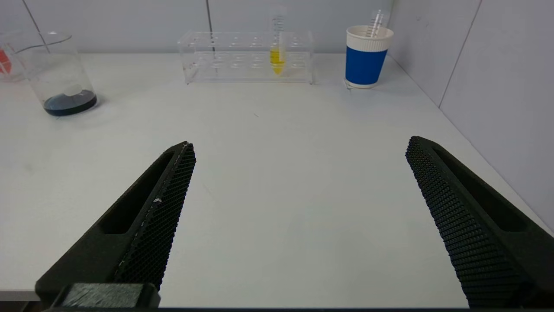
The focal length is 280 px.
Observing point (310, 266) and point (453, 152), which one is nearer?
point (310, 266)

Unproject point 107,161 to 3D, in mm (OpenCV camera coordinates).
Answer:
(-212, 2, 345)

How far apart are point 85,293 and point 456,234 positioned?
10.3 centimetres

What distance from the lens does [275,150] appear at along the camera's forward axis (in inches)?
14.30

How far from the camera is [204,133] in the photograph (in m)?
0.394

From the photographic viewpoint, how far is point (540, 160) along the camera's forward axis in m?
0.273

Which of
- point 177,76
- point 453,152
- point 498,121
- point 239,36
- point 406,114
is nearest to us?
point 498,121

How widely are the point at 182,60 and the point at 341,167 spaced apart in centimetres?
35.0

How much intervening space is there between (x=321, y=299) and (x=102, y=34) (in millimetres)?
736

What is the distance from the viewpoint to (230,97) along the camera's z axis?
0.478 m

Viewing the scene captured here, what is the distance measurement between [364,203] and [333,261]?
79 mm

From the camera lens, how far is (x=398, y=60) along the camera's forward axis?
23.87 inches

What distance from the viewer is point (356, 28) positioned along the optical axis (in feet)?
1.612

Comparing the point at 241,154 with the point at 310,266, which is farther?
the point at 241,154

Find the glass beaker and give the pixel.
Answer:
[58,73]

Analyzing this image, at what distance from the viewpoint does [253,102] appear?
464mm

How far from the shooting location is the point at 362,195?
0.301m

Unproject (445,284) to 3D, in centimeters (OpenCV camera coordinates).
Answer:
(13.2, 10.0, 22.3)
